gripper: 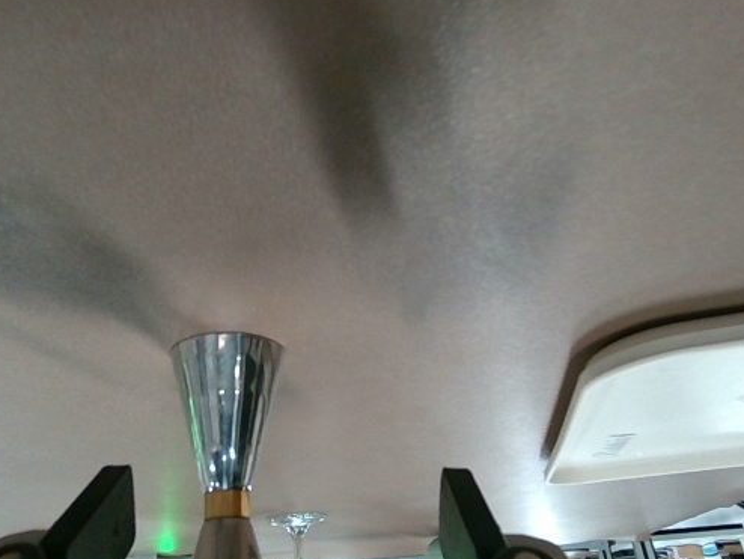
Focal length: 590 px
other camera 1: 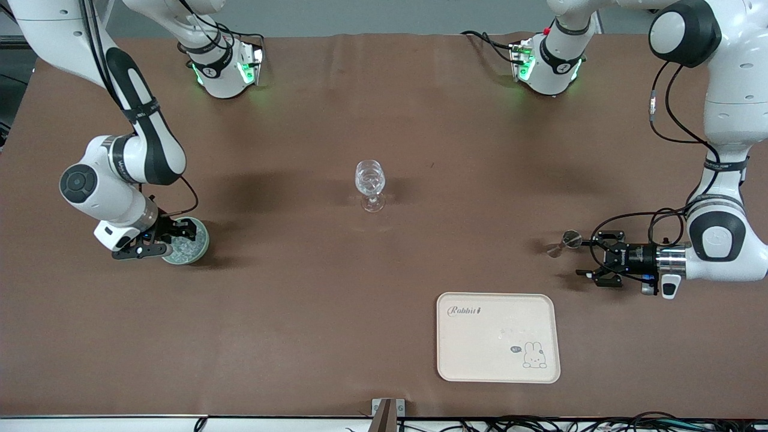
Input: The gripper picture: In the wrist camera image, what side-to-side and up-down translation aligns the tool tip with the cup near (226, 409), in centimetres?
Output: 2.2 centimetres to the left; 1.9 centimetres up.
